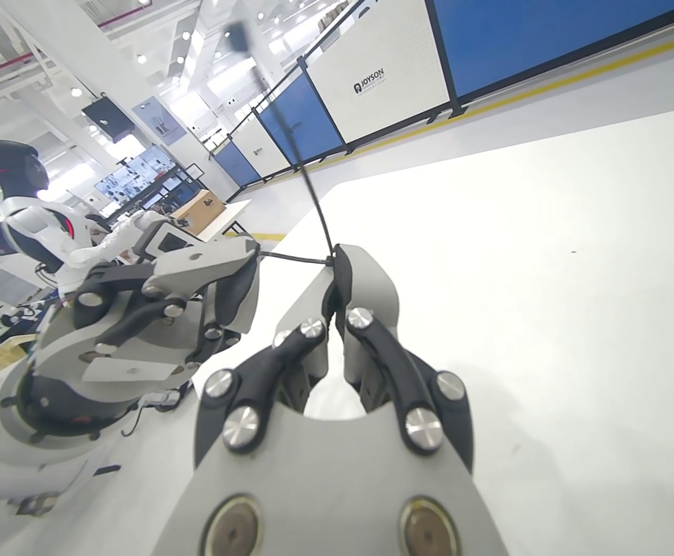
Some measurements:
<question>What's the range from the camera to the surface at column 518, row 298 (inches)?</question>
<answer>8.7 in</answer>
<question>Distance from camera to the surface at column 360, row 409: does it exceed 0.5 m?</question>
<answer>no</answer>
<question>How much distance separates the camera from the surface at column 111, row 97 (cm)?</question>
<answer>299.8 cm</answer>
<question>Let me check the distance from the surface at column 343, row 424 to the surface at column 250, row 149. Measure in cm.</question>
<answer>454.9 cm</answer>
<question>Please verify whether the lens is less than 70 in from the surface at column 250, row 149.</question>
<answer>no</answer>
